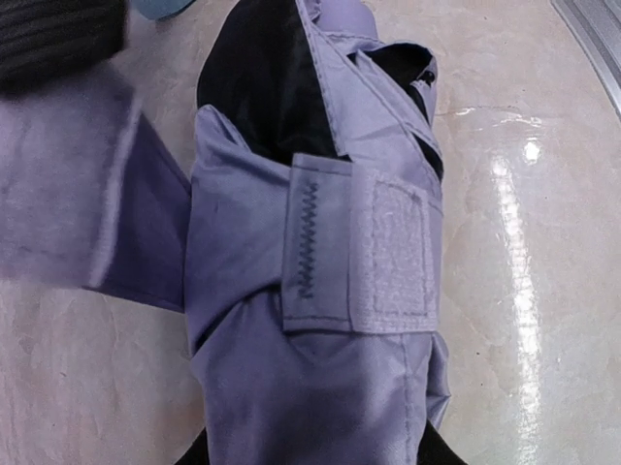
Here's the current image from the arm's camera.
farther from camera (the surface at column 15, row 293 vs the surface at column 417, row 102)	The surface at column 15, row 293
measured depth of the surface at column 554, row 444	8.2 cm
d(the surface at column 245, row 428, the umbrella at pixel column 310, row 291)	2.9 cm
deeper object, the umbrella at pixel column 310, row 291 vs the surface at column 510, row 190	The surface at column 510, row 190
